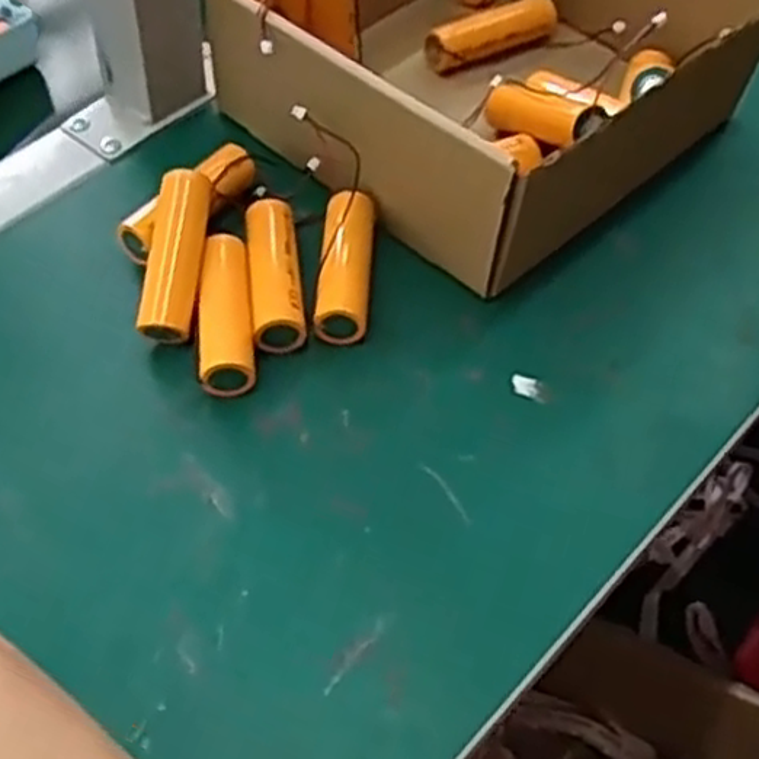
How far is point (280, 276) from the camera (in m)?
0.416
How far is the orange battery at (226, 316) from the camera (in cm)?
41.2
